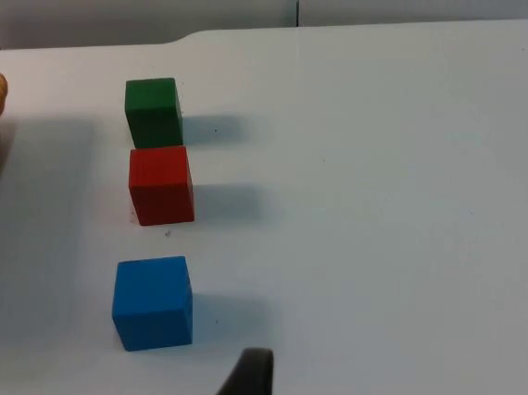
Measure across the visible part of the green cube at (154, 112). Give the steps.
True size ≈ 5.1 cm
Endpoints: (126, 115), (180, 111)
Size in pixels = √((180 - 126)² + (115 - 111)²) = 54 px
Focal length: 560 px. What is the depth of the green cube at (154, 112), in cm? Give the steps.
Distance = focal length × true size / size in pixels = 560 × 5.1 / 54 = 52.9 cm
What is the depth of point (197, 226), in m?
0.52
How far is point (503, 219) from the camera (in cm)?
52.8
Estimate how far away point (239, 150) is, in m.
0.59
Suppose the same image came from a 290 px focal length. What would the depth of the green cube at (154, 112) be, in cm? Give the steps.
Distance = focal length × true size / size in pixels = 290 × 5.1 / 54 = 27.4 cm
